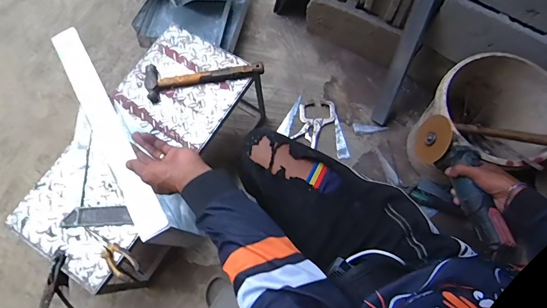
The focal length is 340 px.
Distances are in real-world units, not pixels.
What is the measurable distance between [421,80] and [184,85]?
0.80 m

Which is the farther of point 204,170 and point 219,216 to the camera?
point 204,170

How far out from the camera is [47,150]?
1184 millimetres

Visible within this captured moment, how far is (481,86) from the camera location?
976 millimetres

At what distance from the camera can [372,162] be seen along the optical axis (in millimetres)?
1158

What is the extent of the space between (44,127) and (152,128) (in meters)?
0.61

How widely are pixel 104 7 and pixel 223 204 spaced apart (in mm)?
1275

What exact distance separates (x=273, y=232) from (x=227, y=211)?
0.227ft

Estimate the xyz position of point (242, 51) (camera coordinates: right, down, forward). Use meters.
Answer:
(-0.116, -0.379, 1.268)

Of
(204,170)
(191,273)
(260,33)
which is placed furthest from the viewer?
(260,33)

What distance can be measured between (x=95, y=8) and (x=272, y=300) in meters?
1.42

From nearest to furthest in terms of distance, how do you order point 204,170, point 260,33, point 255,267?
point 255,267
point 204,170
point 260,33

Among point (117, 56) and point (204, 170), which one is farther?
point (117, 56)

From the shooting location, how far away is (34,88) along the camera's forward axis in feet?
4.18

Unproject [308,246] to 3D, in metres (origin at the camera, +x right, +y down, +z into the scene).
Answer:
(0.056, 0.146, 0.545)

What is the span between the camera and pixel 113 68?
1.29 meters

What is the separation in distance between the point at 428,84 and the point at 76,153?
43.55 inches

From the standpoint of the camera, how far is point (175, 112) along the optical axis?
89.4cm

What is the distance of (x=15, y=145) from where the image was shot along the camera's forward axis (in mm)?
1210

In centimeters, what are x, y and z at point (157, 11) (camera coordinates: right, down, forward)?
(-41.3, -50.9, 122.5)

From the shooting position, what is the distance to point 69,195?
2.724 feet

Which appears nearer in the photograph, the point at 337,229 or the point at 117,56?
the point at 337,229

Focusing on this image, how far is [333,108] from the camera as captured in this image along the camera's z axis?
3.982 ft
